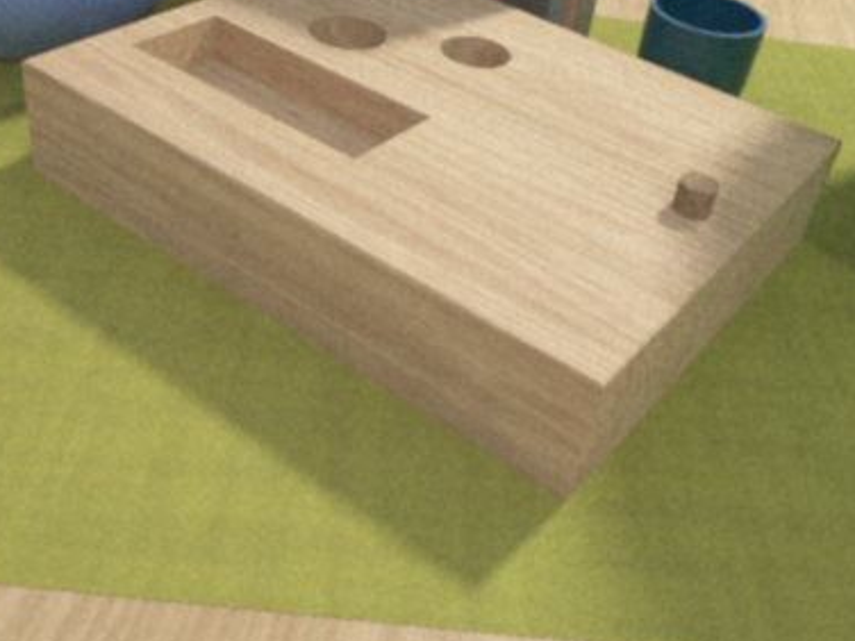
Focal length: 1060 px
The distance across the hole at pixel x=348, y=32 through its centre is 2 cm.
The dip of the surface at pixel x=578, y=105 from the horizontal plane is 0 deg.
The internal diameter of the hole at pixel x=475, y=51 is 2 cm.
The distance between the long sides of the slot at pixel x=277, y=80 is 3 cm.
